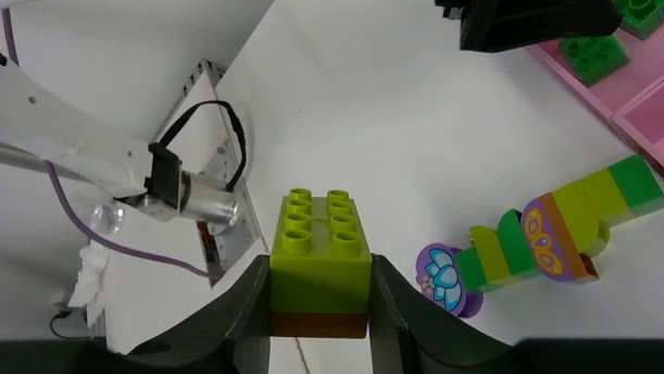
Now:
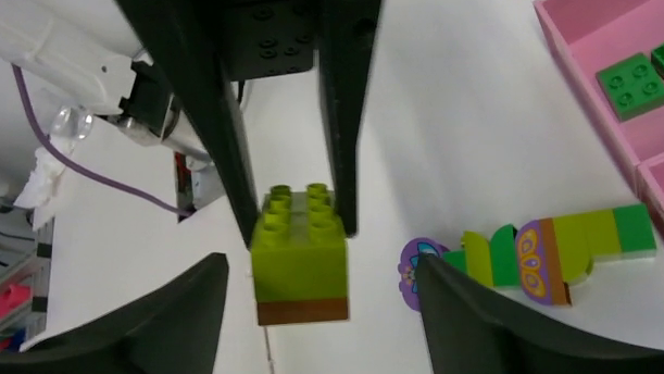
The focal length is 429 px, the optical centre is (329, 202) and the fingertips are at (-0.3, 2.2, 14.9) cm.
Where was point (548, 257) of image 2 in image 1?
[557, 232]
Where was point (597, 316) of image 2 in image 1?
[627, 284]
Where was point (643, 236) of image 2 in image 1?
[648, 188]
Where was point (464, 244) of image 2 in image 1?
[473, 240]
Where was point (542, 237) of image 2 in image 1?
[546, 213]
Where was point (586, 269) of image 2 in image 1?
[598, 235]
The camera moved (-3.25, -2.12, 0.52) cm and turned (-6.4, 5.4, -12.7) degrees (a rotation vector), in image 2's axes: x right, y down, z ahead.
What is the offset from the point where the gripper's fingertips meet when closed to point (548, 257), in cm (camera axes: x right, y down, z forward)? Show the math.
In image 1: (557, 232)
Lens distortion: small
Without the rotation = (557, 232) rotated by (6.4, -5.4, 12.7) degrees = (500, 227)
Parallax in x = 500 - 548 = -48 px
Pixels from centre = 500 - 329 = 171 px
Depth = (focal length * move right - pixels from centre * move ahead) / parallax = (429 * (-3.25) - 171 * 0.52) / (-48) = (-1394.25 - 88.92) / (-48) = -1483.17 / (-48) = 30.9 cm
Right of the camera = (x - centre x) * depth / focal length = (548 - 329) * 30.9 / 429 = 15.8 cm
Down from the camera = (y - centre y) * depth / focal length = (257 - 202) * 30.9 / 429 = 4.0 cm
From the fingertips = (right, down, depth) - fingertips = (15.8, 4.0, 30.9) - (-0.3, 2.2, 14.9) = (16.1, 1.8, 16.0) cm
Would closing now pinch that exact spot? no
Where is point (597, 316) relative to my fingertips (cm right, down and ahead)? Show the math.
In image 1: (627, 284)
Lens distortion: small
Without the rotation = (627, 284) rotated by (6.4, -5.4, 12.7) degrees = (547, 286)
Parallax in x = 547 - 597 = -50 px
Pixels from centre = 547 - 329 = 218 px
Depth = (focal length * move right - pixels from centre * move ahead) / parallax = (429 * (-3.25) - 218 * 0.52) / (-50) = (-1394.25 - 113.36) / (-50) = -1507.61 / (-50) = 30.2 cm
Right of the camera ≈ 19.1 cm
Down from the camera ≈ 8.2 cm
From the fingertips = (right, down, depth) - fingertips = (19.1, 8.2, 30.2) - (-0.3, 2.2, 14.9) = (19.4, 6.0, 15.3) cm
Would closing now pinch that exact spot? no
